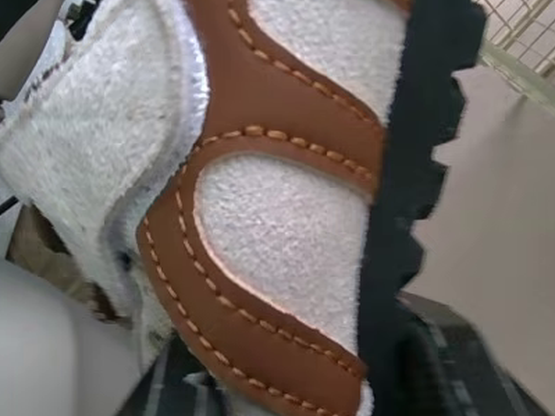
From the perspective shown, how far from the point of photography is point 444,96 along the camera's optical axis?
74 millimetres

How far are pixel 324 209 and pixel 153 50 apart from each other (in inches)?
1.13

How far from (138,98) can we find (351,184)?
0.095 ft

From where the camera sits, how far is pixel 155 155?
0.222ft

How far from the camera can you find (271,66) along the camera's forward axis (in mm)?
67

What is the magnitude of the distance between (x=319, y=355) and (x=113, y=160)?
3.7 centimetres

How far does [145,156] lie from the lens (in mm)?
69

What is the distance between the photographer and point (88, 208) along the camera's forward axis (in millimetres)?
77

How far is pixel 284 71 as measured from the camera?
67mm

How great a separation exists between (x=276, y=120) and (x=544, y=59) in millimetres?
306

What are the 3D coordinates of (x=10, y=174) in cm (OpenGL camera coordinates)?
(-4.3, 0.5, -8.7)

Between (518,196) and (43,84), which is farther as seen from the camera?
(518,196)

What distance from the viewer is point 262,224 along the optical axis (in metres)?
0.067

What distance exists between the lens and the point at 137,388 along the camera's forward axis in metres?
0.064

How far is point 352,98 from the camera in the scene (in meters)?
0.070

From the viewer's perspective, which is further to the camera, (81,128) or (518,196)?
(518,196)

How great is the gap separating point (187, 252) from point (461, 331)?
4.0 cm

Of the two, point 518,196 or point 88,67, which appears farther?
point 518,196

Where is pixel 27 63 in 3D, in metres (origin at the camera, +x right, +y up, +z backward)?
(-0.141, 0.081, -0.311)

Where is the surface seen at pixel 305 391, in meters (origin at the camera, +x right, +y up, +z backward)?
(0.003, -0.023, -0.067)
